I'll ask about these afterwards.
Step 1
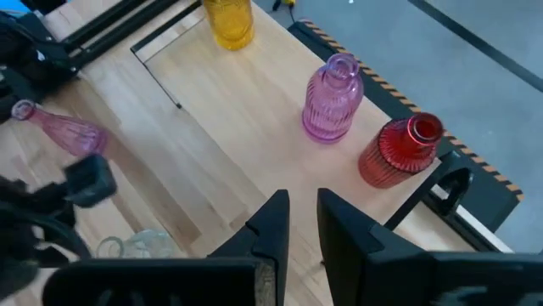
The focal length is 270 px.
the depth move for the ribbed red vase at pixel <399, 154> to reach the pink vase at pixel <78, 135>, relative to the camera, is farther
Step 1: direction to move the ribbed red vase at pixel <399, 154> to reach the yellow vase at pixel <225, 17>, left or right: left
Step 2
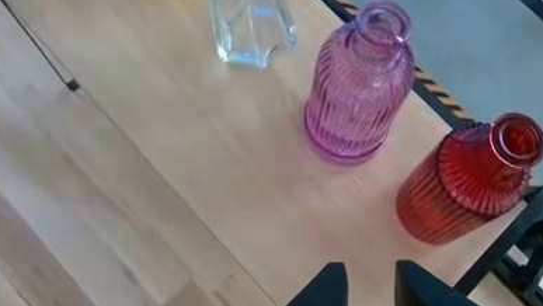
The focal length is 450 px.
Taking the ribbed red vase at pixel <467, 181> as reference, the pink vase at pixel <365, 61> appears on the left side in the photo.
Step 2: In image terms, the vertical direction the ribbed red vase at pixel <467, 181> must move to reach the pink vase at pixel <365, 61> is up.
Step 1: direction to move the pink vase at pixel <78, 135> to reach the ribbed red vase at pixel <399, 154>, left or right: right
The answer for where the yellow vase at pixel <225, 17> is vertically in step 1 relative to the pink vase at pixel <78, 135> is up.
